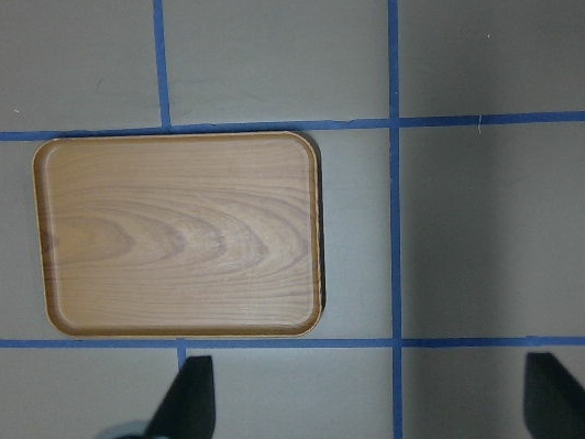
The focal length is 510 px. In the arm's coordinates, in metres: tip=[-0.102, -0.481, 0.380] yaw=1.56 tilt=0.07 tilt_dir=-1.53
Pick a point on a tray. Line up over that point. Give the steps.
Tray: at (181, 237)
Where the gripper would land: (362, 197)
Gap right in the image ≈ -0.197 m
Gap up in the image ≈ -0.042 m
Image right, in the arm's axes = (cos(yaw), sin(yaw)) = (cos(1.56), sin(1.56)) = (0.011, 1.000)
Image up, in the arm's axes = (-sin(yaw), cos(yaw)) = (-1.000, 0.011)
Move = gap right × image right + gap up × image up = -0.197 × (0.011, 1.000) + (-0.042) × (-1.000, 0.011) = (0.040, -0.197) m
New position = tip + move = (-0.102, -0.481) + (0.040, -0.197) = (-0.062, -0.678) m
Distance to move = √(0.040² + (-0.197)²) = 0.201 m
Already lined up (within 0.02 m)? 0.201 ≥ 0.02, so no
